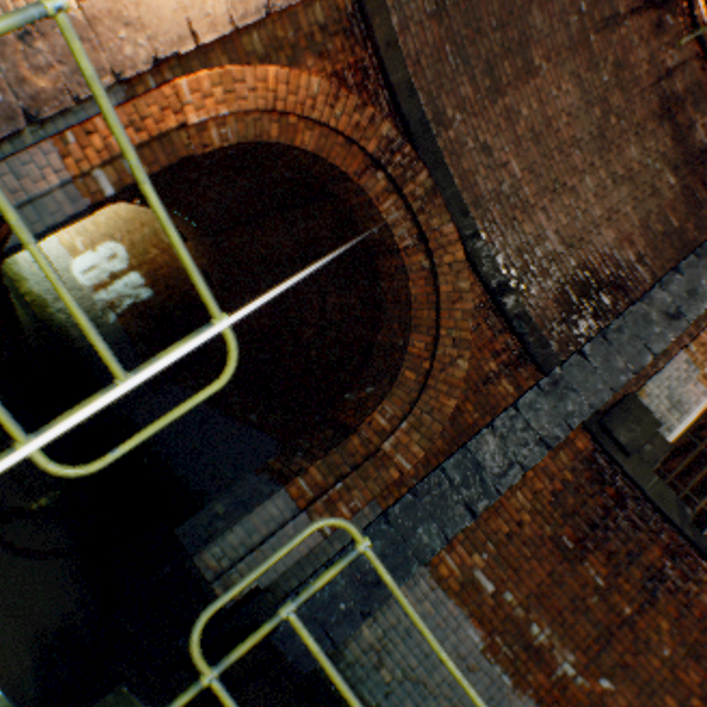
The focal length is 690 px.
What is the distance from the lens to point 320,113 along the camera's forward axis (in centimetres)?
687

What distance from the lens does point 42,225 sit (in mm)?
6073

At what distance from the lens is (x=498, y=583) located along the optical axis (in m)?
7.33

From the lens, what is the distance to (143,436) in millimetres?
3230

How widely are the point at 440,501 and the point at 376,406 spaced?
123 cm

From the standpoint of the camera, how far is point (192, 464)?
11417 millimetres

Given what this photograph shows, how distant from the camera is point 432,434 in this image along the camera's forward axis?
748 centimetres

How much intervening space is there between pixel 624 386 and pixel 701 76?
4.79m

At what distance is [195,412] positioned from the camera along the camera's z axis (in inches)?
553

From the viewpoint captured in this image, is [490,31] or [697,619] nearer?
[697,619]

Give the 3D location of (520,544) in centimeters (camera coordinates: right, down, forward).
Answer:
(186, 208, 750)

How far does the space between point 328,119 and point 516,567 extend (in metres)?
5.11

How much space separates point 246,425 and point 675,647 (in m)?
7.12

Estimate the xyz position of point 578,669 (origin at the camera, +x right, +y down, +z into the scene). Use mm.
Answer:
(2341, 3236, 7016)

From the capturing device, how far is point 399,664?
695 centimetres

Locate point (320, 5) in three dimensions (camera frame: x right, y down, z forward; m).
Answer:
(-0.30, -3.40, 6.68)

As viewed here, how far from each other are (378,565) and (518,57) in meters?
6.65

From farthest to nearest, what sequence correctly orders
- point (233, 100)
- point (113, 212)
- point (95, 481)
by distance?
1. point (113, 212)
2. point (95, 481)
3. point (233, 100)

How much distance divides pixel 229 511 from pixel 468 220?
13.6 ft

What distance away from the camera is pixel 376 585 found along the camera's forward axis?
6962mm

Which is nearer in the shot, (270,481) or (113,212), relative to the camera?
(270,481)

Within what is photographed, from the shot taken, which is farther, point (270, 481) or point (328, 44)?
point (270, 481)

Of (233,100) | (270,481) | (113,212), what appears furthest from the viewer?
(113,212)
